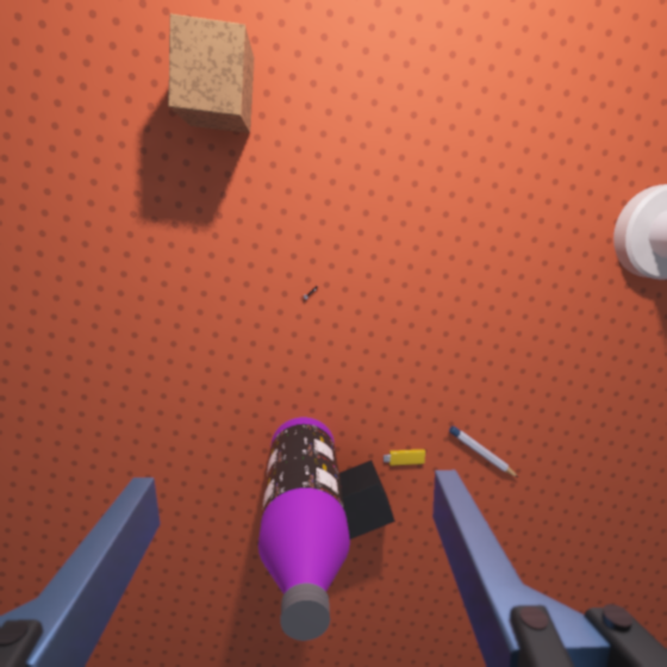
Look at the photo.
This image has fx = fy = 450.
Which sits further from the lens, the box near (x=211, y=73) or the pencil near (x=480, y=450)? the pencil
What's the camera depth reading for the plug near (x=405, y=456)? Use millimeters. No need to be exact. 486 mm
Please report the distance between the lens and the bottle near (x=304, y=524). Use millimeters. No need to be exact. 316 mm
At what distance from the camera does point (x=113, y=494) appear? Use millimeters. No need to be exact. 478 mm
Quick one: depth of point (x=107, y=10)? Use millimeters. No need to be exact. 371 mm
